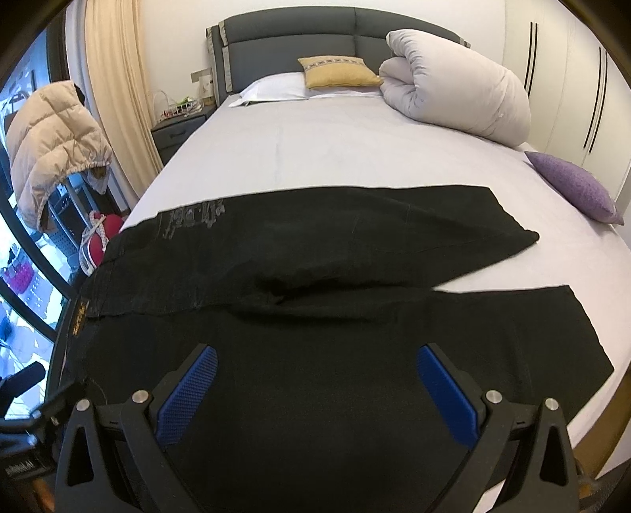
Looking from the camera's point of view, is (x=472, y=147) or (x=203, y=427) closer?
(x=203, y=427)

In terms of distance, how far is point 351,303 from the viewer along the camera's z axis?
208mm

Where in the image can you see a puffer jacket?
(53, 137)

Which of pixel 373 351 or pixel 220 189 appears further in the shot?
pixel 220 189

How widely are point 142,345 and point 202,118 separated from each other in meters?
1.66

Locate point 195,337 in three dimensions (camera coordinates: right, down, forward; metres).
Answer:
(-0.100, 0.065, 0.176)

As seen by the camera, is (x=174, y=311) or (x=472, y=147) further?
(x=472, y=147)

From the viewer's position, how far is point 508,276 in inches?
9.65

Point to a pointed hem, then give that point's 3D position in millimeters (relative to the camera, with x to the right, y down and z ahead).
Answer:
(514, 236), at (305, -36, 284)

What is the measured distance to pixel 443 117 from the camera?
2.373 feet

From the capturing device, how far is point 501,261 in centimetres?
26.2

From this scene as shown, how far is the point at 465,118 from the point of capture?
707 mm

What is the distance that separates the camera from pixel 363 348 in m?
0.18

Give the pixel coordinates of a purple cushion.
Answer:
(577, 189)

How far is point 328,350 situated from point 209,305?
109mm

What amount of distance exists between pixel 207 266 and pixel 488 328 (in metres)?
0.29

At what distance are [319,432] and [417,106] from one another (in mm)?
981

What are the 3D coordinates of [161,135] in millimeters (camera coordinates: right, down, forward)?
(-1110, -900, 1355)

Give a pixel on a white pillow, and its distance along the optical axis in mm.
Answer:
(272, 90), 1098 mm

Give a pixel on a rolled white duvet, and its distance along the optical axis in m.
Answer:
[458,85], 0.621 m

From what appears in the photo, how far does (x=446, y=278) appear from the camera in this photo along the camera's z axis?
0.789ft

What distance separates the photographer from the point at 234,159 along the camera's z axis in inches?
18.92

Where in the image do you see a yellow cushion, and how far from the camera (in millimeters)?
(339,72), 1050 millimeters
